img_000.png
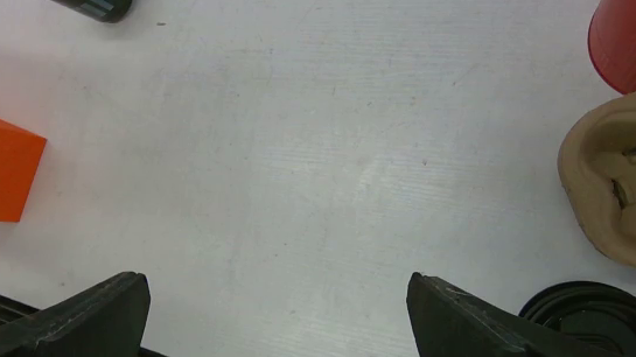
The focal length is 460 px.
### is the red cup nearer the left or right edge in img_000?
right

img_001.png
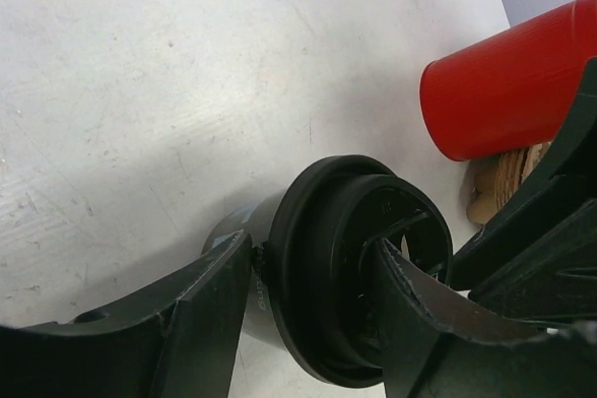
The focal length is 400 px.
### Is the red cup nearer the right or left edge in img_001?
right

